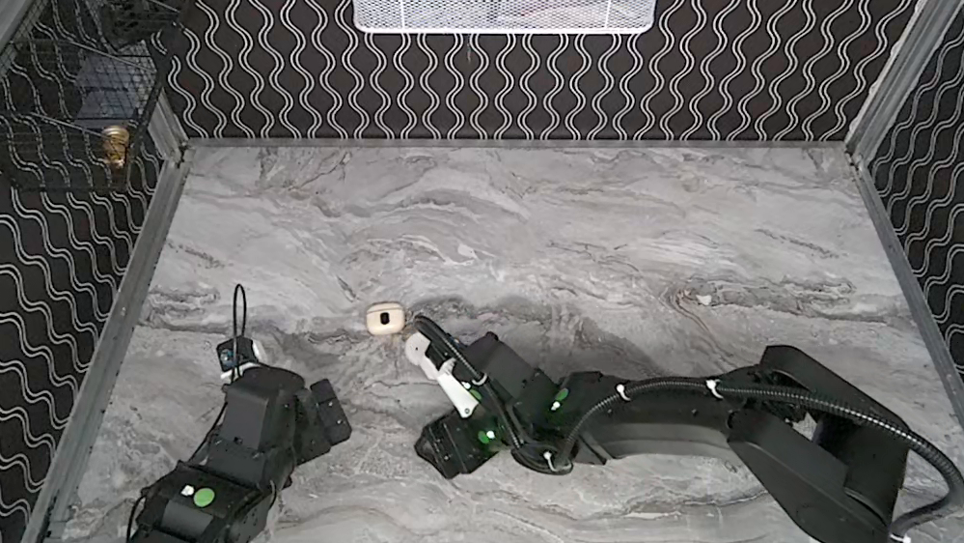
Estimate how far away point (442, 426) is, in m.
0.796
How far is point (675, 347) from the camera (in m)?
0.996
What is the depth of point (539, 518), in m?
0.852
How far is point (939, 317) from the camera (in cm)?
106.1
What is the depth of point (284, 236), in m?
1.107
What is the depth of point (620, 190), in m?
1.171
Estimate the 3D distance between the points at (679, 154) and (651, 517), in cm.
60.9
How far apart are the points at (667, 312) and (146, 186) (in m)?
0.861
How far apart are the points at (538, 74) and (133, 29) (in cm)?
59.4
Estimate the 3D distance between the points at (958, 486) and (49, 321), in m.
0.975
